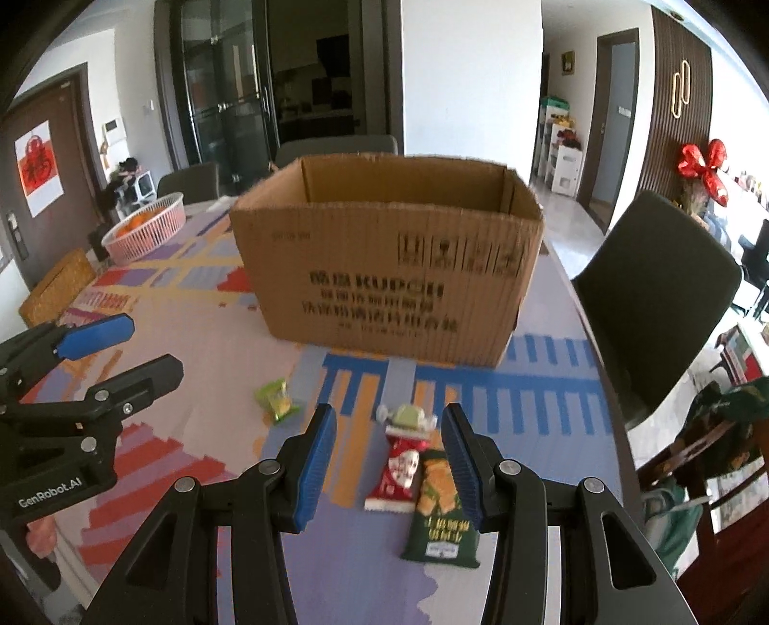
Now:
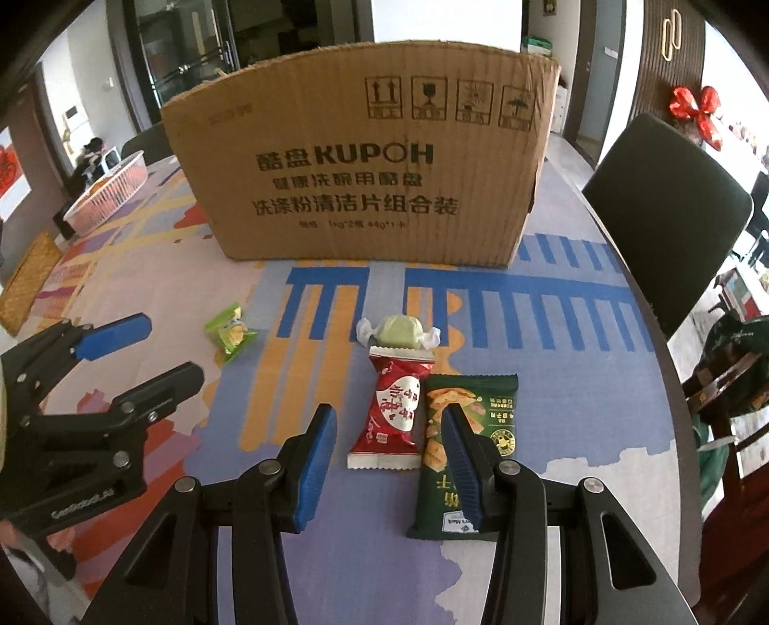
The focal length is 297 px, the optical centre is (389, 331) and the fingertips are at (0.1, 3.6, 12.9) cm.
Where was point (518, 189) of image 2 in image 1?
[505, 317]
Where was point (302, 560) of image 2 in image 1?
[322, 574]
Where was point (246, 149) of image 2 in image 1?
[301, 264]
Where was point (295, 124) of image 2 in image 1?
[342, 255]
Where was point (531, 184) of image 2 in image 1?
[515, 313]
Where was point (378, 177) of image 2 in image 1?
[401, 302]
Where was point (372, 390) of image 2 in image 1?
[386, 457]
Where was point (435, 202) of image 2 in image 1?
[442, 323]
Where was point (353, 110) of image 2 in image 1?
[387, 255]
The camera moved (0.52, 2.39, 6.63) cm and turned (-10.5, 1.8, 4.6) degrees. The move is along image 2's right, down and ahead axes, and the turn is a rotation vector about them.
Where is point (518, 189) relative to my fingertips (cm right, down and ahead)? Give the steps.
In image 1: (505, 317)
Lens distortion: too large to triangulate
Estimated depth ~ 14.3 cm
Right of the camera ~ 7.4 cm
Down from the camera ~ -8.0 cm
Offset = (right, down, depth) - fingertips = (7.4, -8.0, 14.3) - (0.1, 3.6, 12.9) = (7.3, -11.6, 1.4) cm
If I closed now, would that point be between the fingertips? no
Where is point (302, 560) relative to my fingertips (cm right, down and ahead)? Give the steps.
In image 1: (322, 574)
Lens distortion: too large to triangulate
Estimated depth ~ 11.0 cm
Right of the camera ~ -4.3 cm
Down from the camera ~ 11.4 cm
Offset = (right, down, depth) - fingertips = (-4.3, 11.4, 11.0) - (0.1, 3.6, 12.9) = (-4.4, 7.8, -1.9) cm
If I closed now, would that point be between the fingertips? no
